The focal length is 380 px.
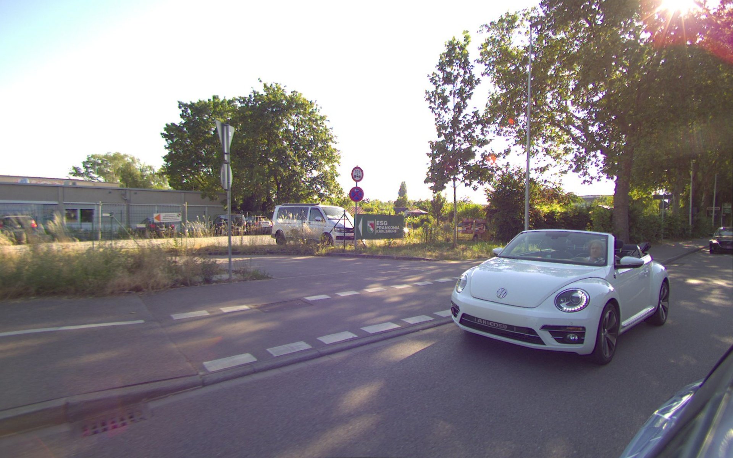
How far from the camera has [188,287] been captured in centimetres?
708

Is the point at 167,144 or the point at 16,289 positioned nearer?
the point at 16,289

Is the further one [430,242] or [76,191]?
[76,191]

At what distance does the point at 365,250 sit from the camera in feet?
46.8

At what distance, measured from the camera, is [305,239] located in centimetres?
1521

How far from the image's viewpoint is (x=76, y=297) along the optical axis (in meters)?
5.83

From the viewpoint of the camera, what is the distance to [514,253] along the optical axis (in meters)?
5.43

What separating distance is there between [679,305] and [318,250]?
10686 millimetres

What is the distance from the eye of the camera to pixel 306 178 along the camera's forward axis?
39093 mm

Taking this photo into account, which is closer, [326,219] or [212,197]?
[326,219]

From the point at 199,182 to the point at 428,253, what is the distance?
59.0 metres

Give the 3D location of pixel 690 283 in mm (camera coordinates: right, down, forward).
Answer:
(8247, 1407, 9501)

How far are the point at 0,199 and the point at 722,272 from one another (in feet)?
139

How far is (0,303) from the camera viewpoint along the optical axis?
5.23 m

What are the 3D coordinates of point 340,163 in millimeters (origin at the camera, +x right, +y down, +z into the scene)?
(-2581, -7175, 46121)

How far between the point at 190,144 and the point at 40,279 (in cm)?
4653

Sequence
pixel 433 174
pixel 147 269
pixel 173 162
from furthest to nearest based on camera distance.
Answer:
pixel 173 162 → pixel 433 174 → pixel 147 269

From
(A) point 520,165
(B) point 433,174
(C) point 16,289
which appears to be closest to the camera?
(C) point 16,289

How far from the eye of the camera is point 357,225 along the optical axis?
15.1 metres

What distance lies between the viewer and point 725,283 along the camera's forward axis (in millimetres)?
9488

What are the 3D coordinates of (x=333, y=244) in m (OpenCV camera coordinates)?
(-1.11, 0.77, 14.94)

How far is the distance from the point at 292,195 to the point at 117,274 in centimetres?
3204

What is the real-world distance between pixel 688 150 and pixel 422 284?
32528 millimetres
